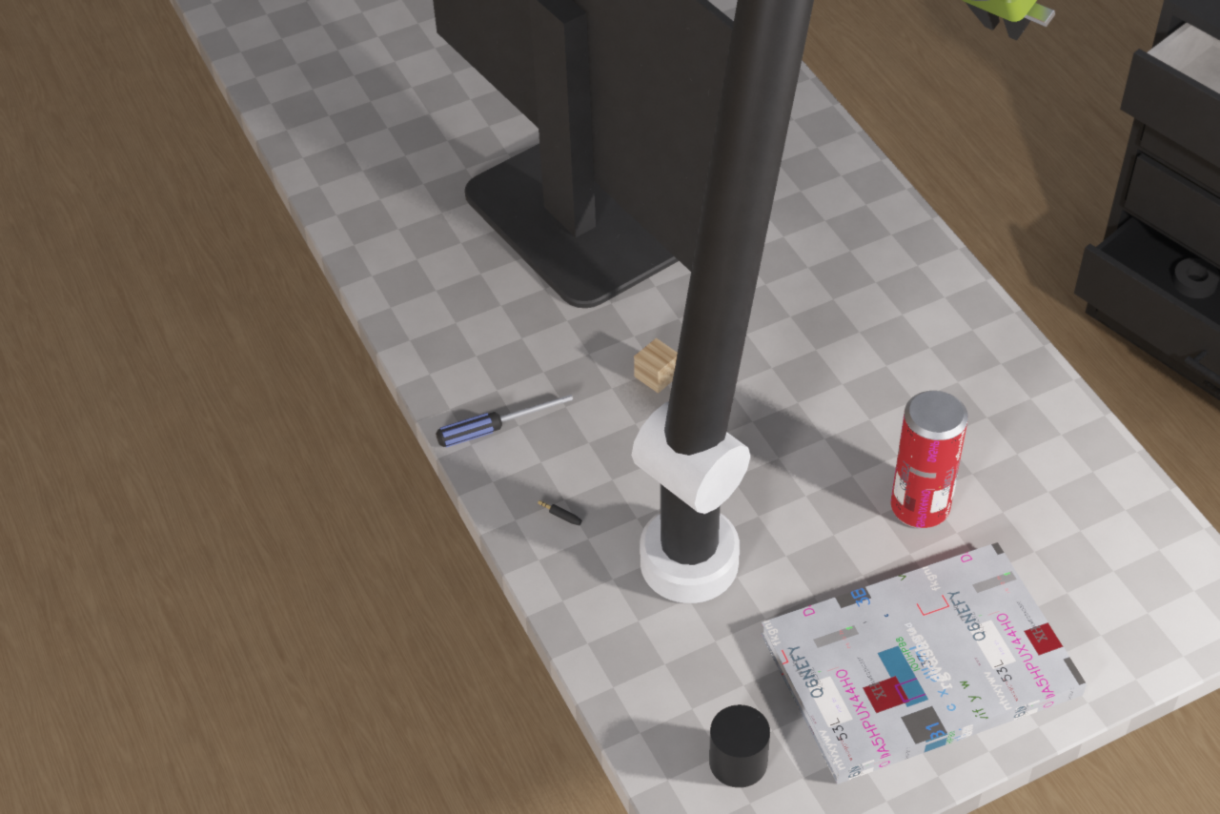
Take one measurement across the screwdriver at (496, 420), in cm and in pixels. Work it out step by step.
Real span ≈ 13.2 cm
Endpoints: (438, 439), (572, 396)
Span in pixels = √((572 - 438)² + (439 - 396)²) = 141 px
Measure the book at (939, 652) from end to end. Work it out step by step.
Real span ≈ 22.5 cm
Endpoints: (797, 704), (1043, 615)
Span in pixels = √((1043 - 797)² + (704 - 615)²) = 262 px
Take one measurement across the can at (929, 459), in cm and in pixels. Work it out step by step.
Real span ≈ 5.1 cm
Endpoints: (898, 453), (958, 465)
Span in pixels = √((958 - 898)² + (465 - 453)²) = 61 px
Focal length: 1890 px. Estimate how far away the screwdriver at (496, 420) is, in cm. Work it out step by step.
Depth = focal length · real span / span in pixels = 1890 · 13.2 / 141 = 176.9 cm
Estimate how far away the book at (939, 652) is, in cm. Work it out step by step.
Depth = focal length · real span / span in pixels = 1890 · 22.5 / 262 = 162.3 cm
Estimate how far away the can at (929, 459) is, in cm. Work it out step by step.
Depth = focal length · real span / span in pixels = 1890 · 5.1 / 61 = 158.0 cm
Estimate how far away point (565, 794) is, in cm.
244.4
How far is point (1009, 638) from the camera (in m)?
1.57
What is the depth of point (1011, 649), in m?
1.56
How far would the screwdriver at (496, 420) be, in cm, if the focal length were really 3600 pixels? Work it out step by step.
Depth = focal length · real span / span in pixels = 3600 · 13.2 / 141 = 337.0 cm
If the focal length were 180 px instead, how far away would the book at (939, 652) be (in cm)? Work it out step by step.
Depth = focal length · real span / span in pixels = 180 · 22.5 / 262 = 15.5 cm
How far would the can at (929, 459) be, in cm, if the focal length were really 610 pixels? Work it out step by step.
Depth = focal length · real span / span in pixels = 610 · 5.1 / 61 = 51.0 cm
